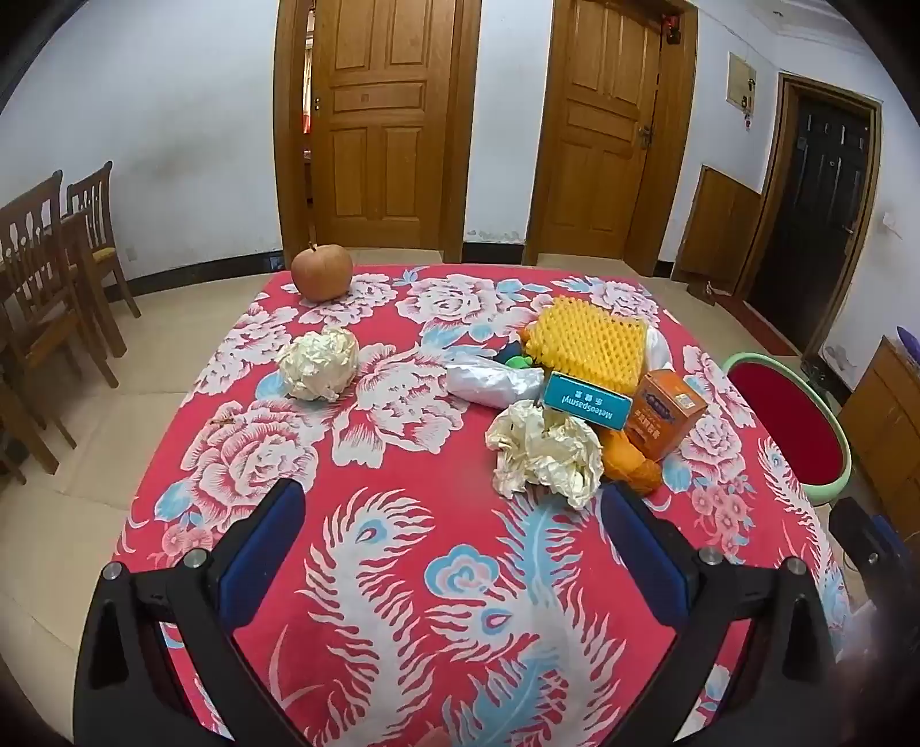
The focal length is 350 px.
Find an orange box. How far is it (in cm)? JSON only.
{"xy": [669, 408], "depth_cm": 20.4}
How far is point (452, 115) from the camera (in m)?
1.413
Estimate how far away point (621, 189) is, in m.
1.921
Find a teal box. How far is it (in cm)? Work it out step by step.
Position in the image: (570, 395)
Edges: (581, 417), (592, 384)
Size in the image = sqrt((592 - 581)**2 + (417 - 384)**2) = 35 px
Actual size ~ 1.9 cm
Distance = focal length * actual size / size in the image = 350 * 1.9 / 35 = 19.0 cm
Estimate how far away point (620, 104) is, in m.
1.507
